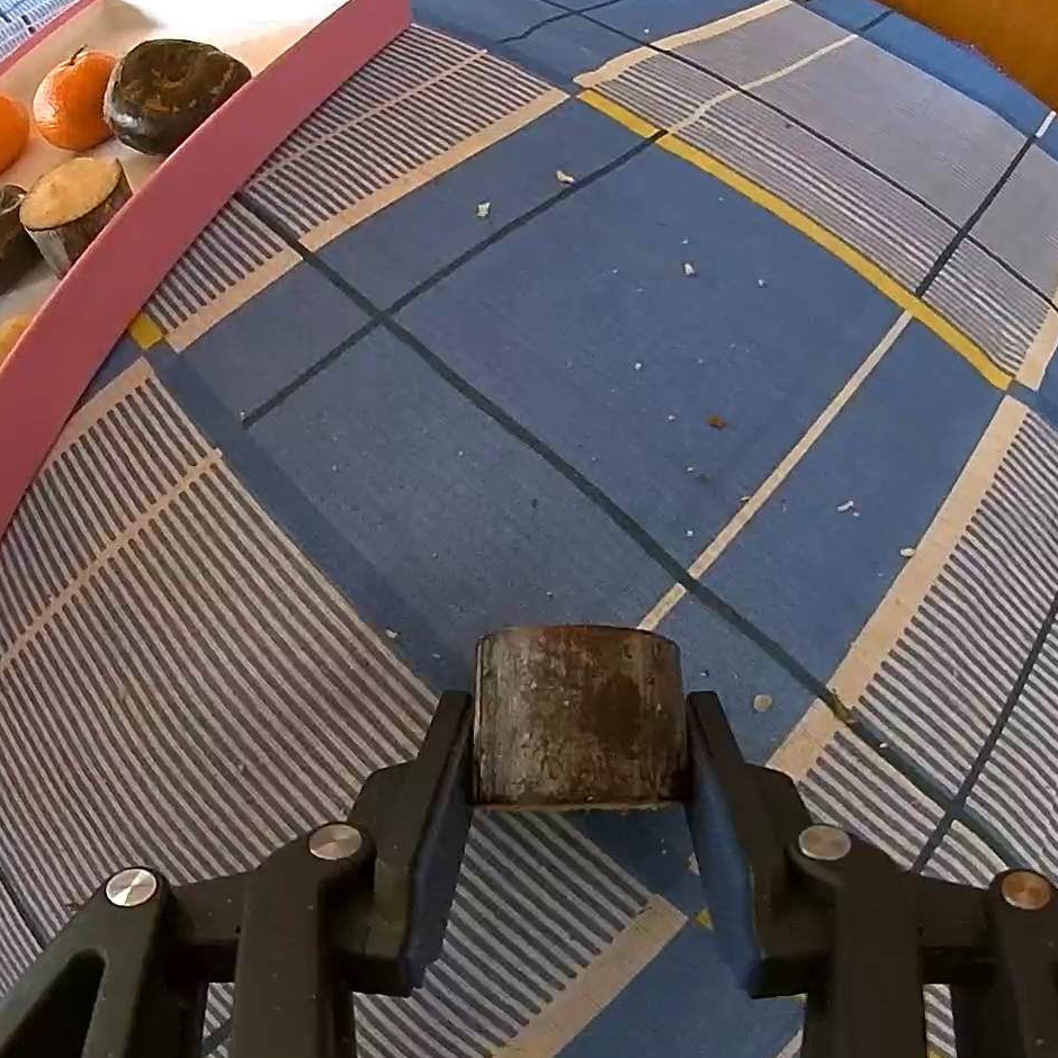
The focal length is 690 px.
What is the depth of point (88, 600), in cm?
12.6
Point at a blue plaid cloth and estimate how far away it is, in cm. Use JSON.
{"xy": [706, 326], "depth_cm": 16.7}
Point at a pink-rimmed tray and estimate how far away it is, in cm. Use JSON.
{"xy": [64, 371], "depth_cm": 13.3}
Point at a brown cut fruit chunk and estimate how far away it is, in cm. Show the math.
Position in the image: (576, 715)
Opposite edges: (473, 717), (687, 717)
Span in pixels = 687 - 473 = 214 px
Physical span ≈ 3.3 cm
Depth = focal length · physical span / span in pixels = 690 · 3.3 / 214 = 10.6 cm
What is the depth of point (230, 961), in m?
0.06
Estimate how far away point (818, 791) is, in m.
0.12
